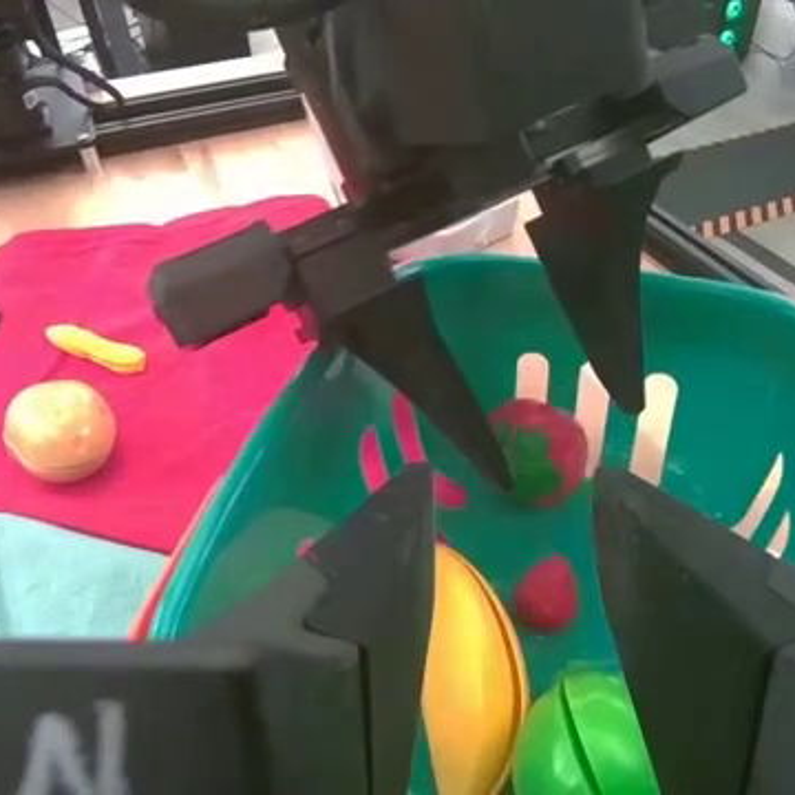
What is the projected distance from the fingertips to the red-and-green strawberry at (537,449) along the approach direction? Ignoring sideways offset, the red-and-green strawberry at (537,449) is ahead of the fingertips along the gripper's axis by 16 centimeters.
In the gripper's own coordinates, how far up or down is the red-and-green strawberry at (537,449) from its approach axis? For the arm to point straight at the red-and-green strawberry at (537,449), its up/down shift in the gripper's own frame is 7 centimeters down.
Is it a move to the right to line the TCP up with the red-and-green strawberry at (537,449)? Yes.
